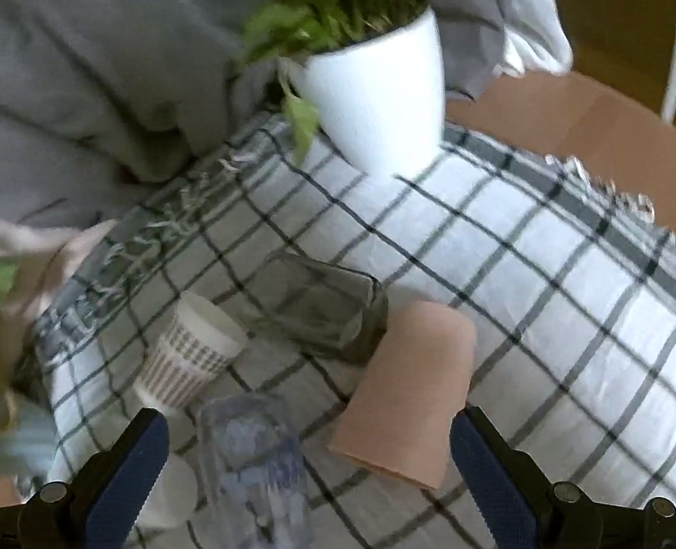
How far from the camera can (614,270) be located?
259 millimetres

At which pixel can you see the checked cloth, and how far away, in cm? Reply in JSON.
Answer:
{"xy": [555, 276], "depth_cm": 27.5}

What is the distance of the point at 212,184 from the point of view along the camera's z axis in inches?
17.29

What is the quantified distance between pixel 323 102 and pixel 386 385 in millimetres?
224

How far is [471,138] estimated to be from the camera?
1.203 feet

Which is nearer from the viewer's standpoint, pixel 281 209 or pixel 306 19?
pixel 306 19

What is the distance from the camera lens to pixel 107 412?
1.134 ft

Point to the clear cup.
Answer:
(256,493)

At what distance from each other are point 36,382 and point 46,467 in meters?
0.120

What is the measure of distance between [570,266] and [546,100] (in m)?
0.231

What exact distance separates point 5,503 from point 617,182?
2.856 ft

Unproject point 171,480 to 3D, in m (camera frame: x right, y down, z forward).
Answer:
(-0.124, 0.154, 0.243)

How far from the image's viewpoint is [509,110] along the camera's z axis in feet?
1.263

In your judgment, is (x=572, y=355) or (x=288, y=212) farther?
(x=288, y=212)

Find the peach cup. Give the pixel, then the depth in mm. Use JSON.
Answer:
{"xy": [404, 408], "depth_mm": 203}

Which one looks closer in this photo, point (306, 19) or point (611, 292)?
point (306, 19)

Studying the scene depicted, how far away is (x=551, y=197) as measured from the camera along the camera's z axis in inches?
12.17

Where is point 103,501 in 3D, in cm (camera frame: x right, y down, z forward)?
(-5.0, 4.9, 6.2)

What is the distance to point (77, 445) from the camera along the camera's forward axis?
1.103 feet

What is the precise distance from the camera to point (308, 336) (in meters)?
0.280
